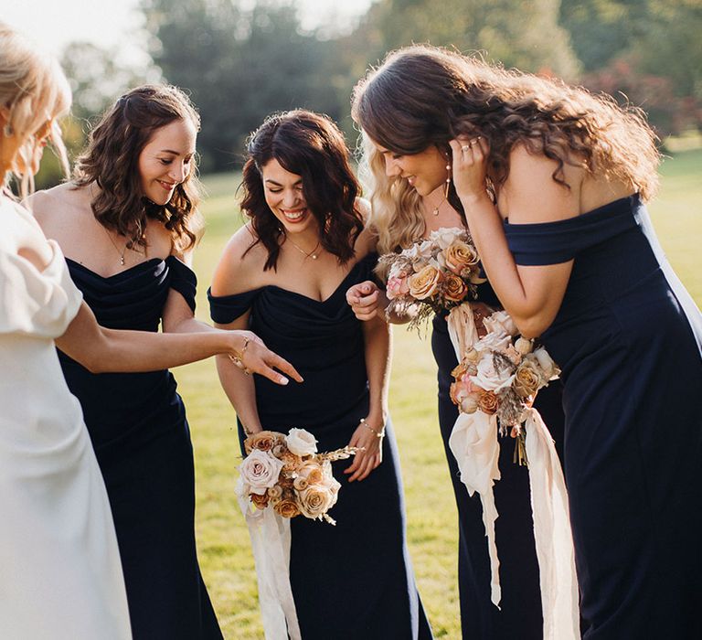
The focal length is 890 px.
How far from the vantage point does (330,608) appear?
4.53m

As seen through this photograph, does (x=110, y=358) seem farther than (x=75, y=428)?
Yes

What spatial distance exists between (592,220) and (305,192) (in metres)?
1.51

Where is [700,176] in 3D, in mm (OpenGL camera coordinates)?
(12302, 5066, -31328)

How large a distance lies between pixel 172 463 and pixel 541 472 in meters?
1.77

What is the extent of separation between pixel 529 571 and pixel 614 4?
61945 millimetres

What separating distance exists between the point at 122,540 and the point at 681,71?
51586mm

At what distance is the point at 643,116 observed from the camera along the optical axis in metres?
4.11

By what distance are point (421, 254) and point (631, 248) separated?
39.8 inches

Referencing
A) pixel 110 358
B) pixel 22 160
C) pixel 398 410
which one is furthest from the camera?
pixel 398 410

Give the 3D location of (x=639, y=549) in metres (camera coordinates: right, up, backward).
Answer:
(1.08, -0.86, -3.34)

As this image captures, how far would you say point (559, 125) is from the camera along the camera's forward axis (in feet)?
10.8

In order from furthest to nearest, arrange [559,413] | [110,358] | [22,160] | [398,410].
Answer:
[398,410], [559,413], [110,358], [22,160]

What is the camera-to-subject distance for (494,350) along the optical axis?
12.2ft

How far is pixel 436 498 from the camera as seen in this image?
7250 mm

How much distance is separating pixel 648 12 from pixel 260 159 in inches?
2300

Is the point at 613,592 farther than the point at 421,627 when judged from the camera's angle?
No

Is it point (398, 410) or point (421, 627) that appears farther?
point (398, 410)

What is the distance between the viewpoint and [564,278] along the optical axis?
329 centimetres

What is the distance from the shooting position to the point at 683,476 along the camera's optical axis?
10.9 ft

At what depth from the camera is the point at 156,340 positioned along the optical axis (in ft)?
11.4

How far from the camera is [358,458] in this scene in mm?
4492

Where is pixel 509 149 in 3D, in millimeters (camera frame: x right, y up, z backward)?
(589, 633, -3305)
